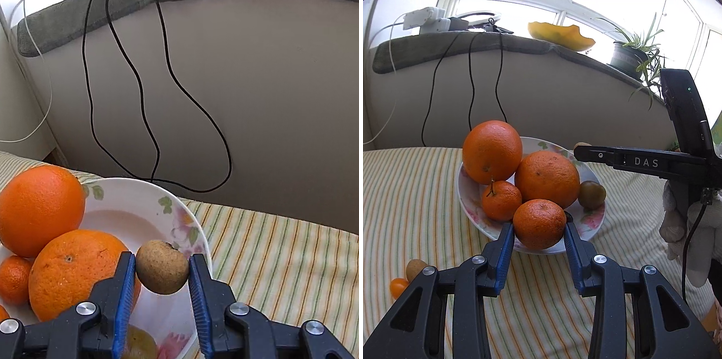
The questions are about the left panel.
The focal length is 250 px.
Q1. Do you know how wide the small brown fruit seen at column 161, row 267 is in metres? Just the number.
A1. 0.027

Q2. Distance of the greenish fruit seen at column 134, row 355 from the lens in metres? Just the number.
A2. 0.106

Q3. Order the plate seen at column 141, row 183 and the small brown fruit seen at column 161, row 267 by distance to the camera: which is closest?
A3. small brown fruit

Q4. Distance between the plate seen at column 141, row 183 and the greenish fruit seen at column 134, row 355 please
Report lengths in metres. Just the number.
A4. 0.132

